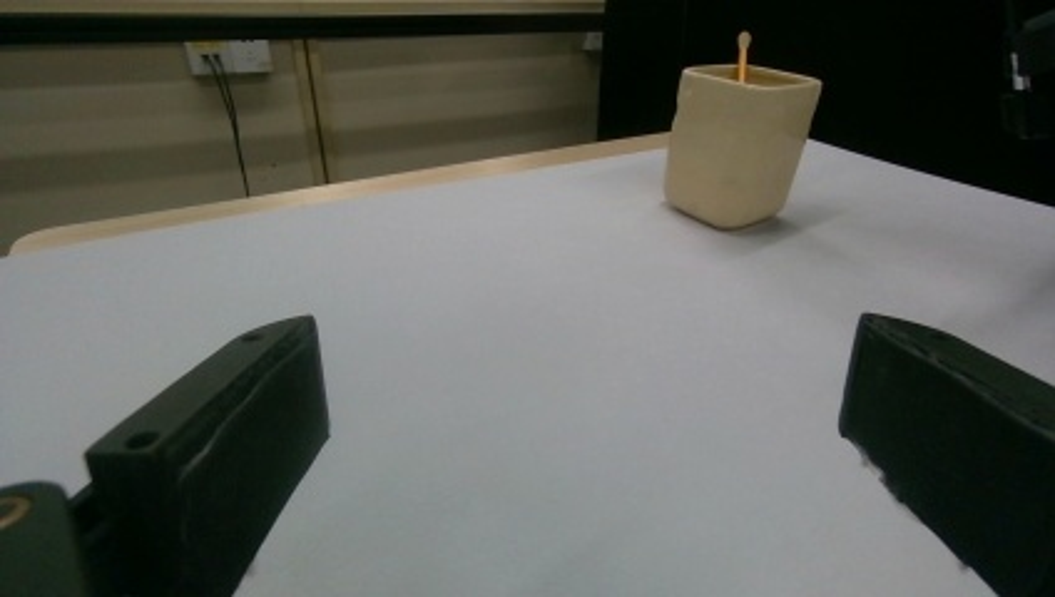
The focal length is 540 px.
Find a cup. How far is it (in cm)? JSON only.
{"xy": [742, 148], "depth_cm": 38.6}
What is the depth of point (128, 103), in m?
1.16
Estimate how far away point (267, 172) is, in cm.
140.5
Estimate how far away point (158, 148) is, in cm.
123.1
